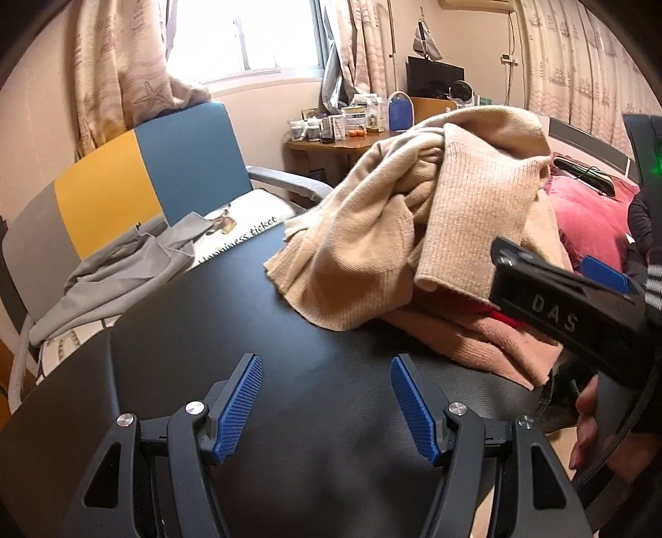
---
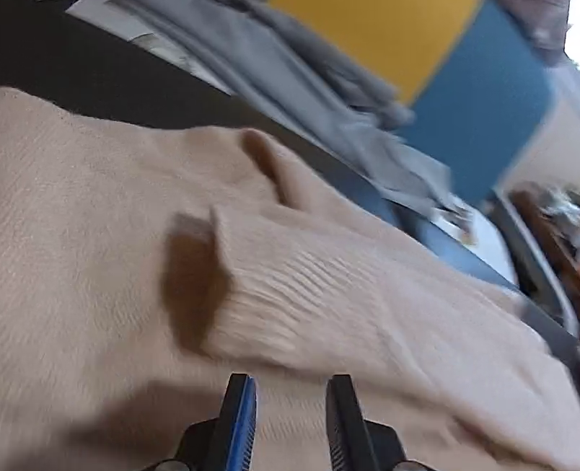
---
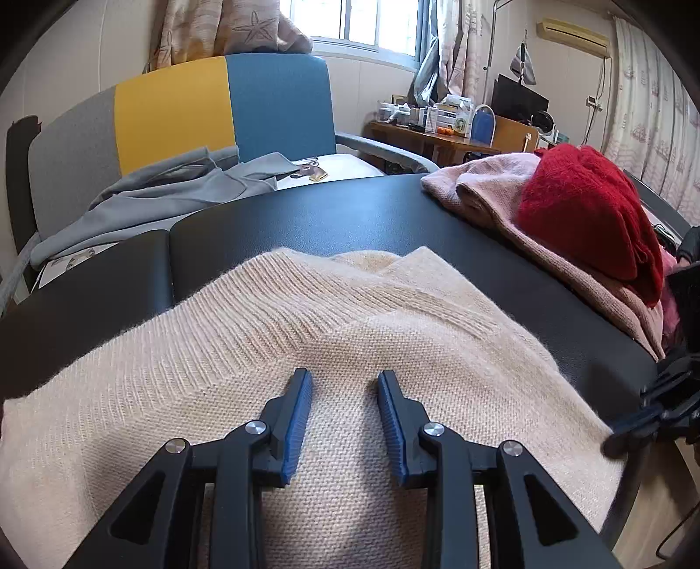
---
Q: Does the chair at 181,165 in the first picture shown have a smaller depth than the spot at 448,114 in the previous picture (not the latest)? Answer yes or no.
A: Yes
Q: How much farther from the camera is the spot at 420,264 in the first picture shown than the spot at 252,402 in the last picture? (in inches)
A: 4.1 inches
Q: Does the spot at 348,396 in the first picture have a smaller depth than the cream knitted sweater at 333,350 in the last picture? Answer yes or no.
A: No
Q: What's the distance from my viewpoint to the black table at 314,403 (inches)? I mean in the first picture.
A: 9.2 inches
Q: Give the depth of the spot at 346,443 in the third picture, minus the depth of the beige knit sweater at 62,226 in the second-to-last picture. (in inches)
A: -2.2 inches
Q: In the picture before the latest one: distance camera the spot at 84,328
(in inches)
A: 5.3 inches
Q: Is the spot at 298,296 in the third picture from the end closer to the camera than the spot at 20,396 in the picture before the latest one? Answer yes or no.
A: No
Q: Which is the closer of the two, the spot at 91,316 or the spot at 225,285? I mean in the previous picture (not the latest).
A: The spot at 91,316
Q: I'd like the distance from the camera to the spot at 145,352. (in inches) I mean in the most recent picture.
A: 4.6 inches
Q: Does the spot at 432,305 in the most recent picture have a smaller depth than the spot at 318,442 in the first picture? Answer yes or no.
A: Yes
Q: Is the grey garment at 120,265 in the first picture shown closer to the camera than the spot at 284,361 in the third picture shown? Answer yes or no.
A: No
